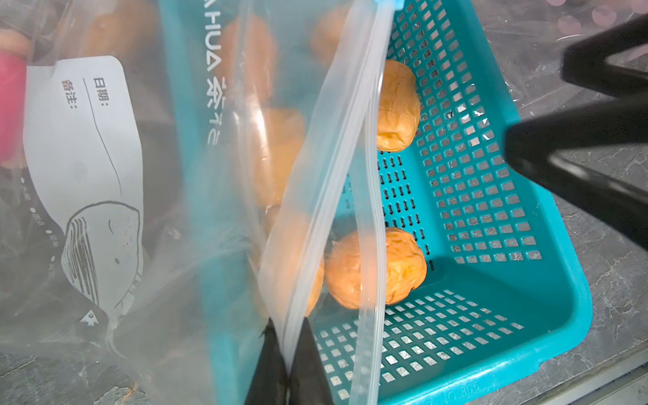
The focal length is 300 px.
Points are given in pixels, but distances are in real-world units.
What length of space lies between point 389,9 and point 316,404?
3.99 inches

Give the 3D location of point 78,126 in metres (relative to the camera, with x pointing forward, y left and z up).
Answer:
(0.175, 0.158, 0.045)

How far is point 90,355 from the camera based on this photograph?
24.0 centimetres

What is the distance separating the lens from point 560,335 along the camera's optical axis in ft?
0.760

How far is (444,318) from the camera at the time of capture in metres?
0.265

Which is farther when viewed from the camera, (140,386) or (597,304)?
(597,304)

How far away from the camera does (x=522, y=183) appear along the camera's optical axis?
26.1 cm

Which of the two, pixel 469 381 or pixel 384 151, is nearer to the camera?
pixel 469 381

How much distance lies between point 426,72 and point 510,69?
0.527 ft

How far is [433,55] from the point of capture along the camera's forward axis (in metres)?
0.302

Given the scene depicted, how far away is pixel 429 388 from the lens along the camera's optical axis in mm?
202

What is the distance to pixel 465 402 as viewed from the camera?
0.683ft

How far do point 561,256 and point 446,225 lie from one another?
9.8cm

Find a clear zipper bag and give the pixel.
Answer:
(213, 172)

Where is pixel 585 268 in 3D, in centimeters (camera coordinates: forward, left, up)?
(38.9, -29.1, -6.6)

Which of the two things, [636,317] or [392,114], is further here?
[636,317]

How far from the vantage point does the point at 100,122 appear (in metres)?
0.178

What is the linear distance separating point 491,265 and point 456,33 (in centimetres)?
20.0
